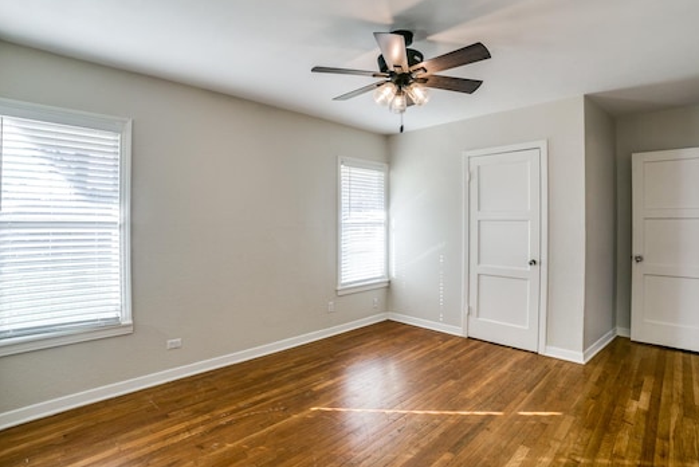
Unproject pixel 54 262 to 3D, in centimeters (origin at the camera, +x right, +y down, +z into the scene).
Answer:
(-212, 20, 266)

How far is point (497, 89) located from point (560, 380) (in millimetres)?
2646

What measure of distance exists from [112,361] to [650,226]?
5.46 metres

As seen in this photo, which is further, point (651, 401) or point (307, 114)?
point (307, 114)

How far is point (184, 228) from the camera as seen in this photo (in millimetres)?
3316

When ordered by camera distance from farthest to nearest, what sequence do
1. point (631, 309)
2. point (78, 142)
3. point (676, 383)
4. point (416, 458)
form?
point (631, 309) > point (676, 383) > point (78, 142) > point (416, 458)

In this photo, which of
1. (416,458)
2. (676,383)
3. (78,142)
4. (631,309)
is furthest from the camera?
(631,309)

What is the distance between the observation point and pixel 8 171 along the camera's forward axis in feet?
8.03

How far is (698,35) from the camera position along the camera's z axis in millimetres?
2436

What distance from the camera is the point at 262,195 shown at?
3.88 meters

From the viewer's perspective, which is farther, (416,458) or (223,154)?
(223,154)

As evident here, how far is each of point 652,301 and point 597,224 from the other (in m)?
1.15

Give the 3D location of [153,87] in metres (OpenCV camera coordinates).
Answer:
(-1.67, -1.24, 3.10)

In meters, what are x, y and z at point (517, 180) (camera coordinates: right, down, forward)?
(1.81, -0.58, 4.09)

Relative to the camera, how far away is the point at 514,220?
4.14m

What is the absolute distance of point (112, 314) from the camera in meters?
2.96

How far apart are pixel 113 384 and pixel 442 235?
12.2 ft

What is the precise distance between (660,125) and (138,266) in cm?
552

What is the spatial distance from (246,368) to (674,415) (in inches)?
133

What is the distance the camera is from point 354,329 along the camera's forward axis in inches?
192

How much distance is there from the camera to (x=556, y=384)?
329 cm

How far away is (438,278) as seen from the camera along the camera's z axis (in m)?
4.83

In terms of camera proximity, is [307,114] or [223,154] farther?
[307,114]
